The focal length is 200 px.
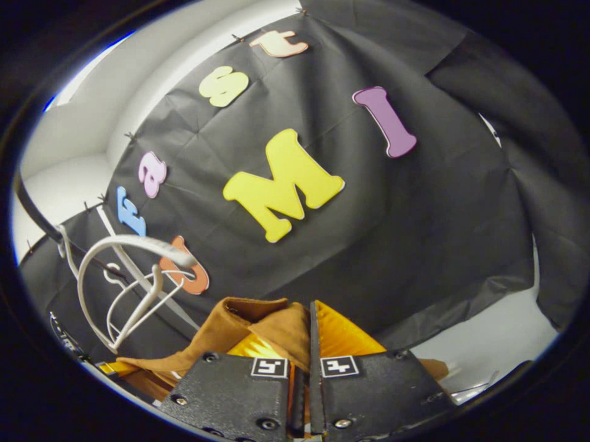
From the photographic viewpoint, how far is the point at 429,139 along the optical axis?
1.824ft

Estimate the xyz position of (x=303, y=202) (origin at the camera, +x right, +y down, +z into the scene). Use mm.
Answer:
(31, -71, 676)

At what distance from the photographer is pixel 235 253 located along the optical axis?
76.1 cm

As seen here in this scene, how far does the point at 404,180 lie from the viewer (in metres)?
0.62

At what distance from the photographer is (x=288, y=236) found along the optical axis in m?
0.71

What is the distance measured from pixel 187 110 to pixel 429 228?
3.974ft

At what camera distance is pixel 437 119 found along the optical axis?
507 millimetres

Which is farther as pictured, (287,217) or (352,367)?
(287,217)

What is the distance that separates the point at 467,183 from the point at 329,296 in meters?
0.79

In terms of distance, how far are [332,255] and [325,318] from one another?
0.61 meters

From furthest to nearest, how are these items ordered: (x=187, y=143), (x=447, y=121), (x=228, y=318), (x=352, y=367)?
(x=187, y=143), (x=447, y=121), (x=228, y=318), (x=352, y=367)

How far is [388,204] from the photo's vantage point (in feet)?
2.11

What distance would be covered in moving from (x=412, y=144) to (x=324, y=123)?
0.33 meters

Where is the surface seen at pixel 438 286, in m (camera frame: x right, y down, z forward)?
(0.678, 0.354, 0.701)

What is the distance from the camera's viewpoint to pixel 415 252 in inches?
26.46

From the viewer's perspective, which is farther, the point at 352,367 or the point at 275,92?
the point at 275,92

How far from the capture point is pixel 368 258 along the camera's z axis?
0.69m

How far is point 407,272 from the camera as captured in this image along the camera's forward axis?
0.69m

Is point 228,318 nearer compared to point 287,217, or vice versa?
point 228,318

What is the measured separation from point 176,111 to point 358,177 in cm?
91.4

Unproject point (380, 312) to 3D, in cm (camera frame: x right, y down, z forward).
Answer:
(39.2, 47.9, 75.7)

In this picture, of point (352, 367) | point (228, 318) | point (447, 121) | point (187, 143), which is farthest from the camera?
point (187, 143)

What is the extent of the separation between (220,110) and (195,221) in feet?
1.79
